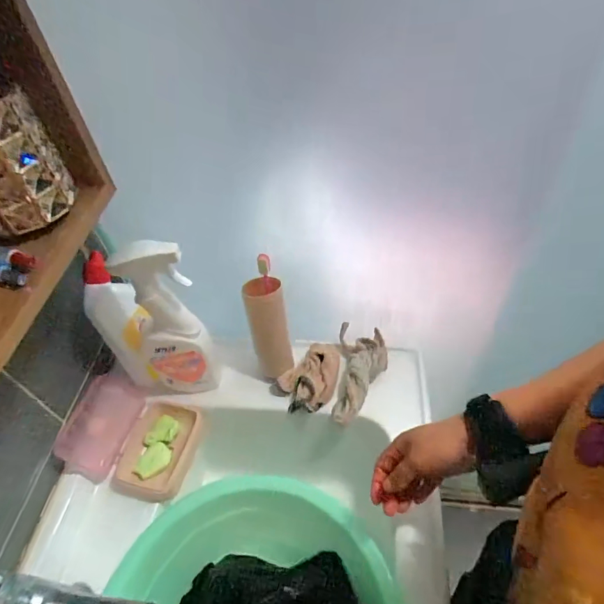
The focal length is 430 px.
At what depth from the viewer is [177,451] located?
0.606 metres

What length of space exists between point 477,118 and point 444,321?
1.022 ft

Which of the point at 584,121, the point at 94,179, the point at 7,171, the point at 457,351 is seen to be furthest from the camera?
the point at 457,351

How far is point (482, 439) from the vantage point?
0.419 m

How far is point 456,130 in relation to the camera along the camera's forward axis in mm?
509

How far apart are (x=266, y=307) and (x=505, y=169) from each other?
1.180 ft

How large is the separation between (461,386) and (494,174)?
333 millimetres

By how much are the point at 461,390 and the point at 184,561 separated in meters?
0.481

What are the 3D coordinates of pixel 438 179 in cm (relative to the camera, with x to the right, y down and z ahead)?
(18.2, -16.3, 57.1)

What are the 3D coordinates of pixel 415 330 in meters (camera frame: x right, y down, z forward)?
(0.184, 0.046, 0.694)

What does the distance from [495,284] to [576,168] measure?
0.622 ft

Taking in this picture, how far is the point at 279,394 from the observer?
0.653 metres

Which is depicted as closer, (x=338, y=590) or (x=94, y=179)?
(x=94, y=179)

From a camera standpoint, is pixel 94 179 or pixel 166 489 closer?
pixel 94 179

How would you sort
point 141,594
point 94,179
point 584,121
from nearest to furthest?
point 94,179 → point 584,121 → point 141,594

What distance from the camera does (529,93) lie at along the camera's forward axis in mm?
467

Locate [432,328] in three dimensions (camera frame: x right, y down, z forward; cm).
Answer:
(21.0, 4.3, 69.1)

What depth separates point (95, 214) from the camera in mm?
439

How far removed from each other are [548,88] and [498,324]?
341 mm

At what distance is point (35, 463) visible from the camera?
1.700 ft

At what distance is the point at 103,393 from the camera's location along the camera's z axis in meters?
0.623

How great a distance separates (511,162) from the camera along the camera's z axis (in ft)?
1.780

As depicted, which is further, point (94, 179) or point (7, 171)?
point (94, 179)
